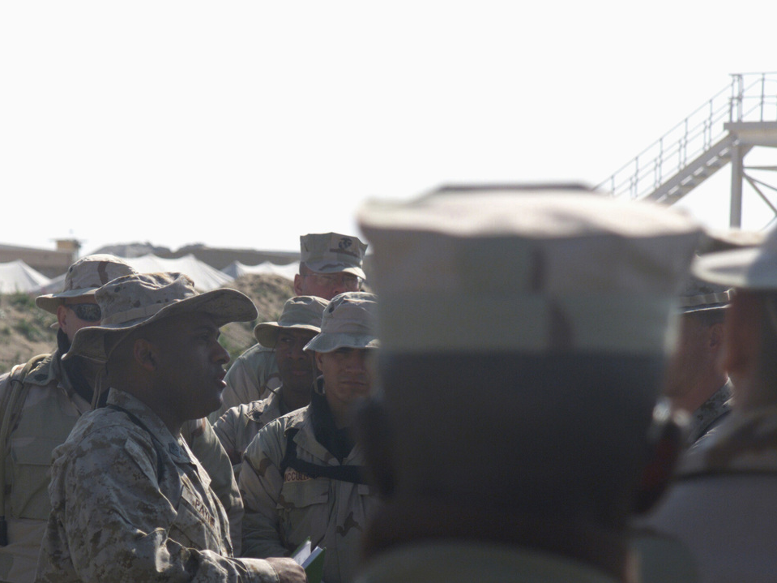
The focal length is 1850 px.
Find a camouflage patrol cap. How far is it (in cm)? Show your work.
Location: (527, 272)
Edges: (372, 269), (685, 272)
Span in pixels = √((685 - 372)² + (272 - 269)²) = 313 px
Real span ≈ 18.0 cm
Distance = focal length × real span / span in pixels = 1850 × 18.0 / 313 = 106.4 cm
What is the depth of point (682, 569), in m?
1.225
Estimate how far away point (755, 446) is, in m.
1.233
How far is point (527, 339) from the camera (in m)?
1.049
